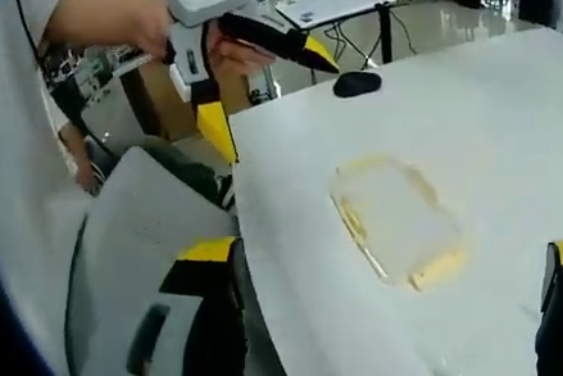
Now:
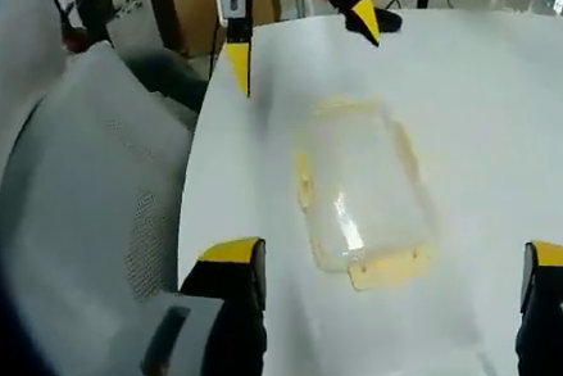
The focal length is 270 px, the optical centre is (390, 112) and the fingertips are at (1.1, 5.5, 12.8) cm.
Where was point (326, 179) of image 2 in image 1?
[368, 222]
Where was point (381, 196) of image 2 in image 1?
[416, 222]
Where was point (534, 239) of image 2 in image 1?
[554, 239]
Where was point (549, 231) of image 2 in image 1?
[558, 220]
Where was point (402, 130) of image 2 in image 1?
[414, 170]
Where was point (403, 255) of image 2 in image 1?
[446, 256]
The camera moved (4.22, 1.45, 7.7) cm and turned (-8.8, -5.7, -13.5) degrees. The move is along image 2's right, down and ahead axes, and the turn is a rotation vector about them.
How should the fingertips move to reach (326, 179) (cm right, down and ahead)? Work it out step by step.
In image 1: (368, 222)
Lens distortion: small
Without the rotation = (368, 222) rotated by (8.8, 5.7, 13.5) degrees = (376, 171)
Shift in x = 376 - 326 = 50 px
Pixels from centre = 376 - 390 = -14 px
Depth = (focal length * move right - pixels from centre * move ahead) / shift = (270 * 4.22 - (-14) * 7.7) / 50 = (1139.4 - (-107.8)) / 50 = 1247.2 / 50 = 24.9 cm
Right of the camera: about -6.1 cm
Down from the camera: about 6.4 cm
From the fingertips = (right, down, depth) - fingertips = (-6.1, 6.4, 24.9) - (1.1, 5.5, 12.8) = (-7.2, 0.9, 12.1) cm
Between the fingers? no
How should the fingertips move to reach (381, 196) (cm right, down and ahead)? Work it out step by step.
In image 1: (416, 222)
Lens distortion: small
Without the rotation = (416, 222) rotated by (8.8, 5.7, 13.5) degrees = (420, 183)
Shift in x = 420 - 381 = 39 px
Pixels from centre = 420 - 390 = 30 px
Depth = (focal length * move right - pixels from centre * move ahead) / shift = (270 * 4.22 - 30 * 7.7) / 39 = (1139.4 - 231) / 39 = 908.4 / 39 = 23.3 cm
Right of the camera: about -0.8 cm
Down from the camera: about 7.5 cm
From the fingertips = (right, down, depth) - fingertips = (-0.8, 7.5, 23.3) - (1.1, 5.5, 12.8) = (-1.9, 2.0, 10.5) cm
Between the fingers? no
